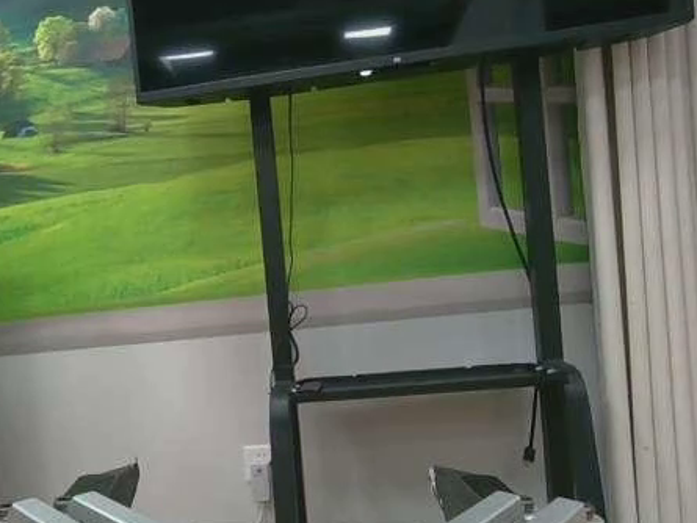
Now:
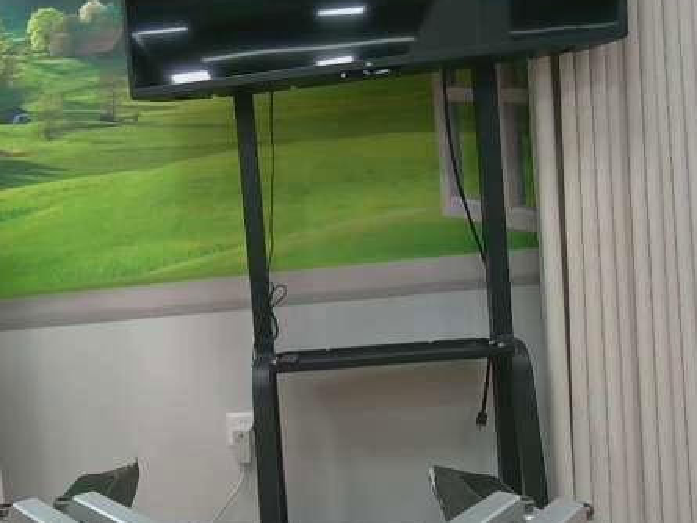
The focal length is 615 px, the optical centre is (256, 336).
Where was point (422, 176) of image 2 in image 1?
[457, 184]
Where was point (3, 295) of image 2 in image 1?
[5, 317]
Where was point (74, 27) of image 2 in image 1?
[83, 35]
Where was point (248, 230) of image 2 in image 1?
[265, 246]
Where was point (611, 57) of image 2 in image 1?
[673, 45]
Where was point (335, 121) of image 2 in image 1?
[361, 127]
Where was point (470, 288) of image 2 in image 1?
[513, 308]
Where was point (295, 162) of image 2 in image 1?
[317, 171]
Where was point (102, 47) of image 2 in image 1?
[112, 55]
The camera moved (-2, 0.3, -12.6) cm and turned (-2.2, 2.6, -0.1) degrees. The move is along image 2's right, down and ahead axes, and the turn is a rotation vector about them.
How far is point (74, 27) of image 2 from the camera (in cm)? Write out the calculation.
Match in image 1: (83, 35)
Lens distortion: small
With the camera's turn undone = (83, 35) rotated by (2.2, -2.6, 0.1) degrees = (49, 0)
Shift in y = 0 - 27 = -27 px
Pixels from centre = 0 - 336 = -336 px
Depth = (focal length * move down - pixels from centre * move ahead) / shift = (615 * 0.3 - (-336) * (-12.6)) / (-27) = (184.5 - 4233.6) / (-27) = -4049.1 / (-27) = 150.0 cm
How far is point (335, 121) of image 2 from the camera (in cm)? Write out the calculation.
Match in image 1: (361, 127)
Lens distortion: small
With the camera's turn undone = (361, 127) rotated by (2.2, -2.6, 0.1) degrees = (334, 102)
Shift in y = 102 - 121 = -19 px
Pixels from centre = 102 - 336 = -234 px
Depth = (focal length * move down - pixels from centre * move ahead) / shift = (615 * 0.3 - (-234) * (-12.6)) / (-19) = (184.5 - 2948.4) / (-19) = -2763.9 / (-19) = 145.5 cm
